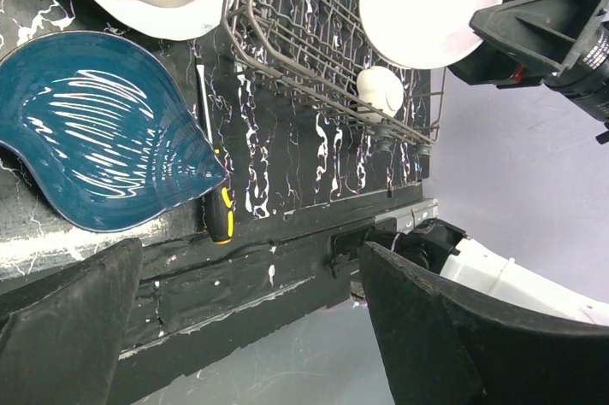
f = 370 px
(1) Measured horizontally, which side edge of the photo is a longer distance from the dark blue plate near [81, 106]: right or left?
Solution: right
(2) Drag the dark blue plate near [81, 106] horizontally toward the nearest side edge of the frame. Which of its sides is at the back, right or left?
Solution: right
